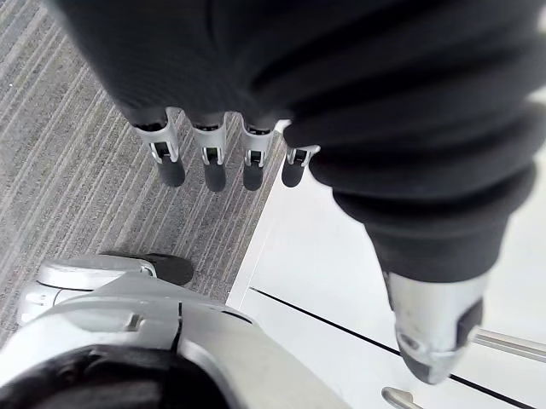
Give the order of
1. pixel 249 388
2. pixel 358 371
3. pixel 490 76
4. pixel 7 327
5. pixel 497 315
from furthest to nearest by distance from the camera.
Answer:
pixel 7 327, pixel 358 371, pixel 497 315, pixel 249 388, pixel 490 76

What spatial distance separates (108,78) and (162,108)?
0.021 meters

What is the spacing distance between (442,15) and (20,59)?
27.62 inches

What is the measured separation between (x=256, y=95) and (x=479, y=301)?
101 millimetres

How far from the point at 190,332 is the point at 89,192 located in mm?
540

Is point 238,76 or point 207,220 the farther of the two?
point 207,220

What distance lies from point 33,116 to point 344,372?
0.659 metres

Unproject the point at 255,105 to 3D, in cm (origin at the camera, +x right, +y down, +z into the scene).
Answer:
(-0.7, -3.2, 7.9)

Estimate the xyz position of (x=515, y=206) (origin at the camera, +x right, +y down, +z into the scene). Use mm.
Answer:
(67, -1, 72)

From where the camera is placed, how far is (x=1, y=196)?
1.485 feet

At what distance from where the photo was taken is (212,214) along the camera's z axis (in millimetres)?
625

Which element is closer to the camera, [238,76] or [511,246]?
[238,76]

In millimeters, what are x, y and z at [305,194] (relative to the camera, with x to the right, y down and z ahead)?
(56, -34, 550)

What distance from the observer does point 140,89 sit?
7.8 centimetres

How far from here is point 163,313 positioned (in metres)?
0.112

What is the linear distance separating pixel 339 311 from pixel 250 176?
0.221 meters

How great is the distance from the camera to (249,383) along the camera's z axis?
0.262 feet

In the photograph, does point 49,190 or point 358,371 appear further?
point 49,190

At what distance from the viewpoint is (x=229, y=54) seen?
6.5cm

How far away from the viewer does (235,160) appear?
65.7 cm

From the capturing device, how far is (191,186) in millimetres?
603

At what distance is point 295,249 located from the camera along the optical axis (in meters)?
0.487

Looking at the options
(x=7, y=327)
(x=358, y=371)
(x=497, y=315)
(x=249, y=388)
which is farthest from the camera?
(x=7, y=327)
